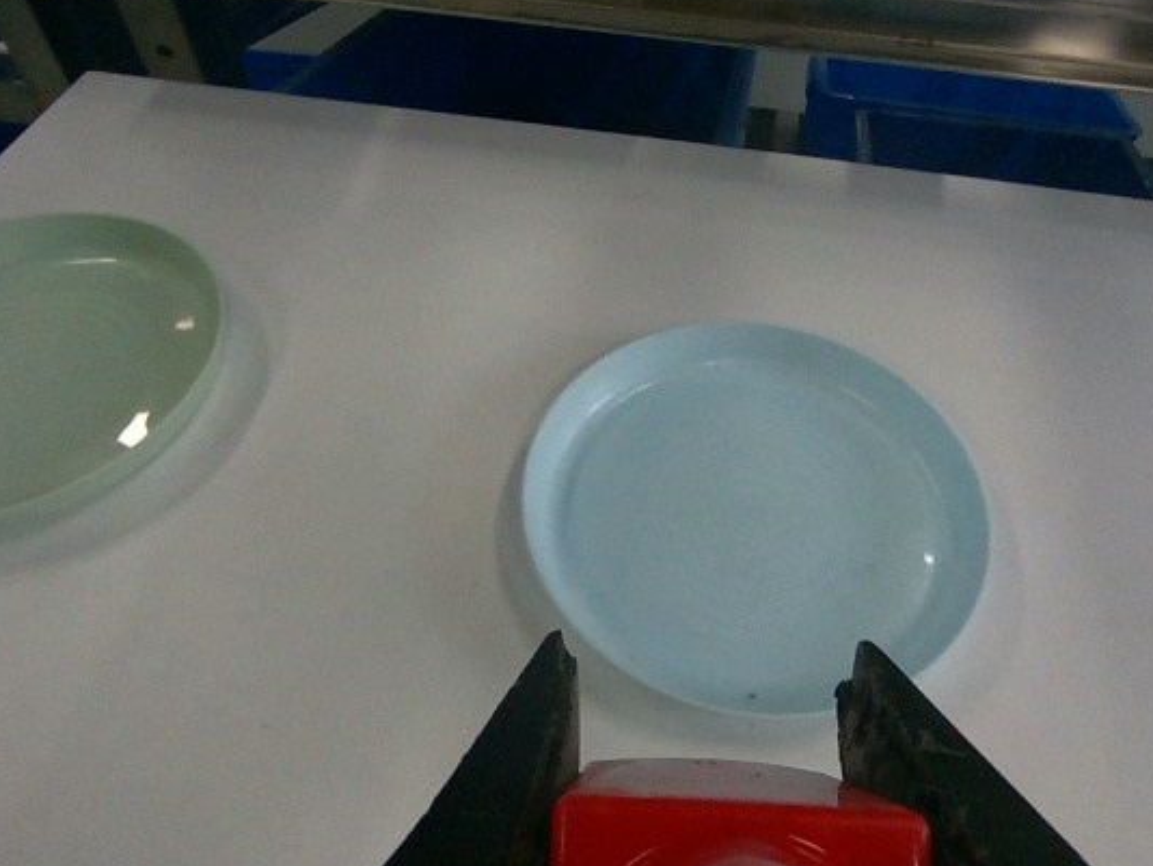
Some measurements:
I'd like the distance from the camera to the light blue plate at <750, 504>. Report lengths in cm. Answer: approx. 36 cm
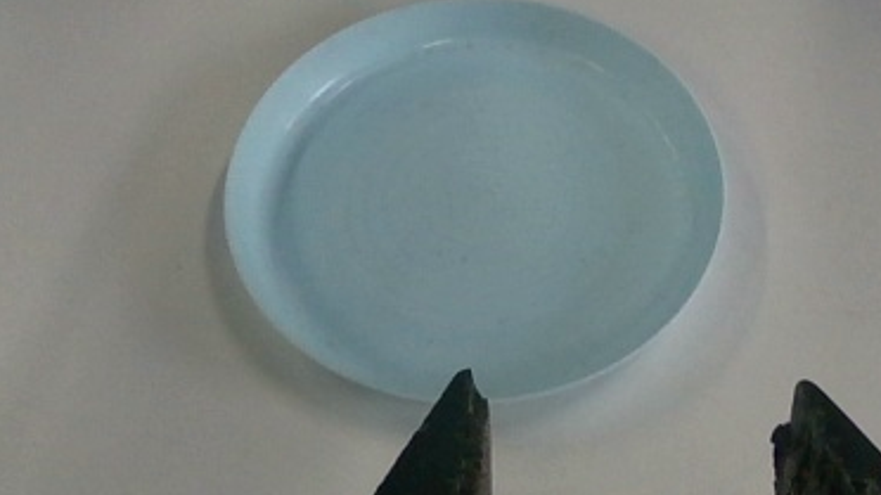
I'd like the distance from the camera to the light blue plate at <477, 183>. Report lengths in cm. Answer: approx. 37 cm
